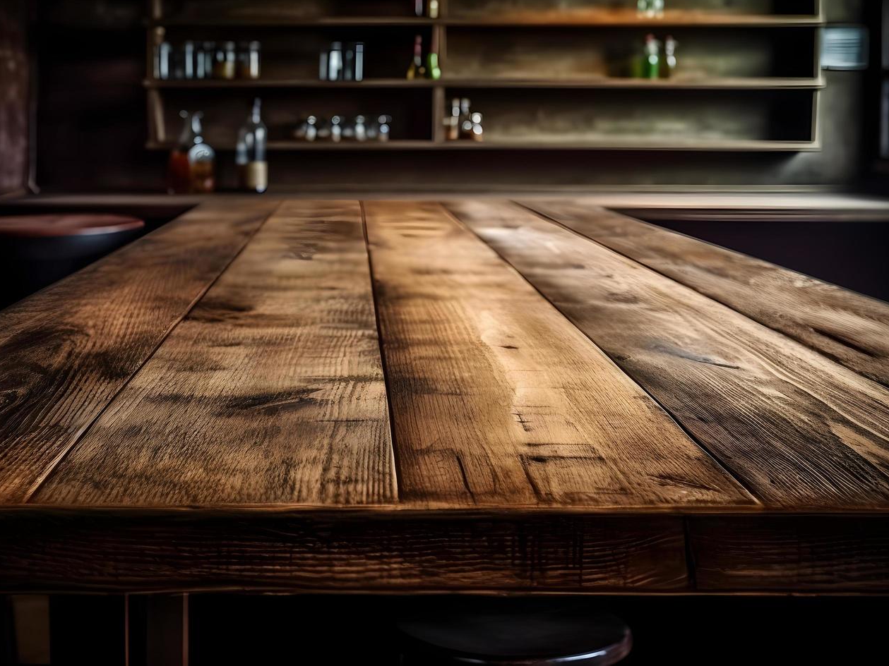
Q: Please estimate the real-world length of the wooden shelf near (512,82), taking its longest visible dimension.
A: That's around 2.25 m.
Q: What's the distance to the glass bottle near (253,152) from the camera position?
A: Maybe 4.94 m.
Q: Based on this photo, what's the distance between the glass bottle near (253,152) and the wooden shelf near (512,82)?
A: Somewhere around 0.90 m.
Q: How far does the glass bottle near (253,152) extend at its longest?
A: It comes to about 0.31 m.
